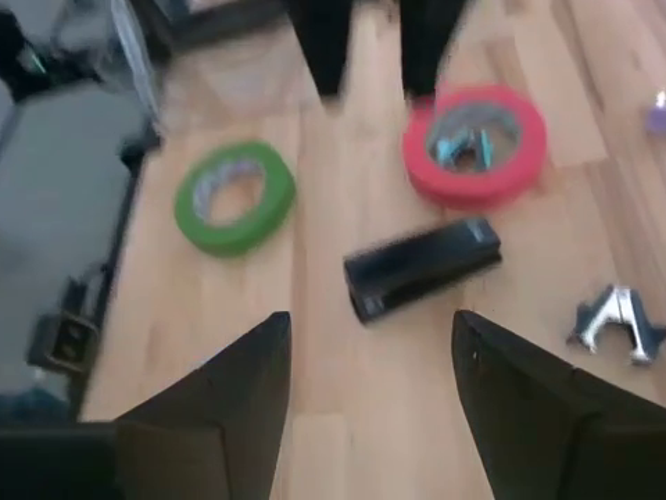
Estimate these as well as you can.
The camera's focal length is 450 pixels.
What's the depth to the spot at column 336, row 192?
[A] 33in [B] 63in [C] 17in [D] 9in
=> [C] 17in
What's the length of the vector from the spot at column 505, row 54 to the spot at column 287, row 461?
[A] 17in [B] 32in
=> [A] 17in
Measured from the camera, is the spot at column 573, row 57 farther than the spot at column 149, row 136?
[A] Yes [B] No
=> [B] No
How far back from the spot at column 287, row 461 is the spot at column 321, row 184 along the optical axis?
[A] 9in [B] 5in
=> [B] 5in
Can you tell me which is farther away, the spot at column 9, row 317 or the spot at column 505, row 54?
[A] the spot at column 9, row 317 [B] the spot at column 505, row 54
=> [A] the spot at column 9, row 317
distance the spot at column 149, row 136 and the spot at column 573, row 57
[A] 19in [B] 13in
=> [A] 19in
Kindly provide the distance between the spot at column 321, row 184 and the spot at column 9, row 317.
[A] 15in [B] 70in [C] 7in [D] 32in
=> [B] 70in
